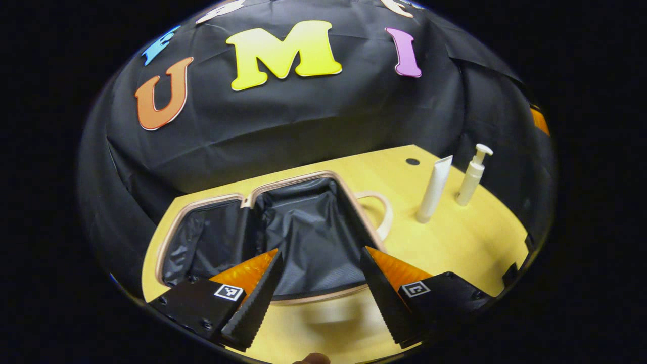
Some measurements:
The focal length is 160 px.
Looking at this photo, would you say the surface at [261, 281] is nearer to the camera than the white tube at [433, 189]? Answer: Yes.
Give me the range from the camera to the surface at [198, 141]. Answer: About 41.2 centimeters.
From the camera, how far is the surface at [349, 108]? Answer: Around 48.3 centimeters.
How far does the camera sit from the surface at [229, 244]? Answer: The camera is 25.8 centimeters from the surface at [229, 244].
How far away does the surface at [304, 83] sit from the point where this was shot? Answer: 40.2 centimeters or so.
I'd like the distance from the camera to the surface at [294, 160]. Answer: Depth: 55.5 centimeters.
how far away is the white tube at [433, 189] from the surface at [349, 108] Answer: About 40.2 centimeters, straight-line.
